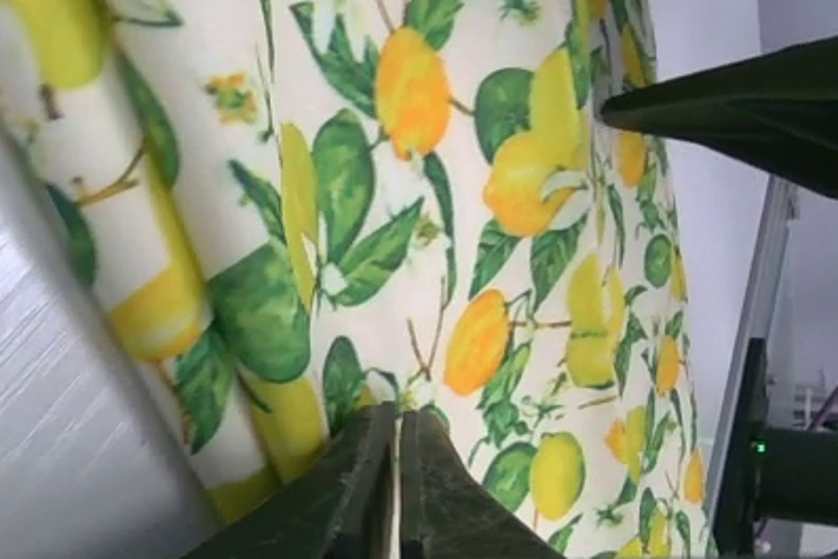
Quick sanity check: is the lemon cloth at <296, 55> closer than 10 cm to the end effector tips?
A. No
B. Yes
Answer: B
